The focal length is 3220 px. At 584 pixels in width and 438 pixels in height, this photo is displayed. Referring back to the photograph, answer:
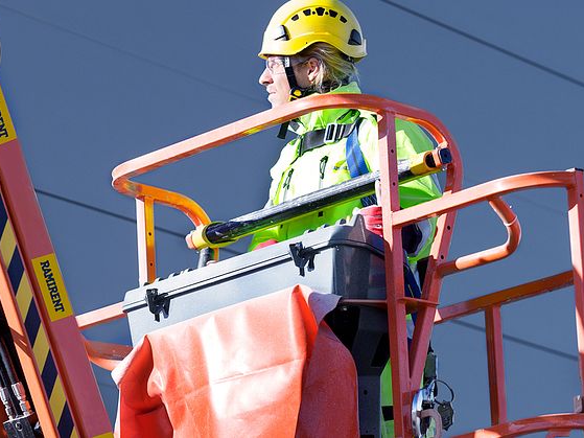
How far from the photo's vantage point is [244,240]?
19.5m

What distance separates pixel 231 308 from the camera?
11015 mm

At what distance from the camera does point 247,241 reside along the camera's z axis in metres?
19.6

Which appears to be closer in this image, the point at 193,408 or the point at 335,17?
the point at 193,408

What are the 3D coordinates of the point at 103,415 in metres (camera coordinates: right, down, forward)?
(-0.57, 0.59, 9.71)

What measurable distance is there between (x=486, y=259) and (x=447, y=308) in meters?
0.88

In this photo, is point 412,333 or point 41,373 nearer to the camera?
point 41,373

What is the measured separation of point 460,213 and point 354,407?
11.8 m

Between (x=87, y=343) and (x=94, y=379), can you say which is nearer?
(x=94, y=379)

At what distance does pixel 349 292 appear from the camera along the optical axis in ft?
35.8

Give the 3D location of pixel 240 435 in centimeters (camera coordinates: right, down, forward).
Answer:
(-17, 70, 1047)

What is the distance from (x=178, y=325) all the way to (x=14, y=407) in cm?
159

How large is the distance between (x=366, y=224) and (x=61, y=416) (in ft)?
6.72

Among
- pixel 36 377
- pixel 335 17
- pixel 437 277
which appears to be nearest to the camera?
pixel 36 377

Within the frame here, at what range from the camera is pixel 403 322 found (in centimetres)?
1086

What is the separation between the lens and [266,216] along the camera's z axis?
1204 centimetres

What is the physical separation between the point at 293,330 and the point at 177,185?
27.5 feet

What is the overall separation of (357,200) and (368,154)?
18 centimetres

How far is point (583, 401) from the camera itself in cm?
1046

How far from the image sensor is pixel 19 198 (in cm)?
972

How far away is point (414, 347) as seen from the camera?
10979mm

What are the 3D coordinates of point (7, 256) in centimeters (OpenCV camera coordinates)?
(-85, 11, 961)

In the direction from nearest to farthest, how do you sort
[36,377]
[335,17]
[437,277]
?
1. [36,377]
2. [437,277]
3. [335,17]
